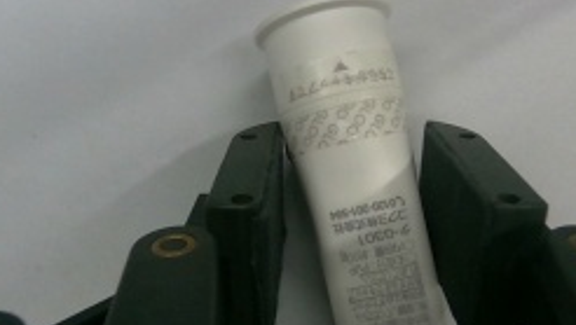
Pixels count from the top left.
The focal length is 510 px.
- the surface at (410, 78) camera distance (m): 0.116
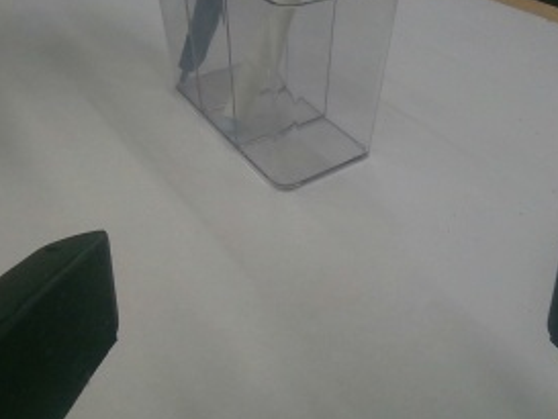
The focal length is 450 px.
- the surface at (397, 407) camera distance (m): 0.140
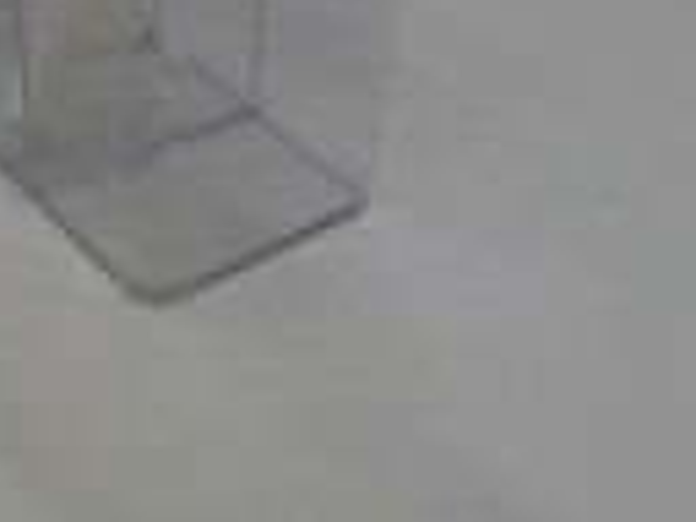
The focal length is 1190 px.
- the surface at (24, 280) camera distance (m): 0.226
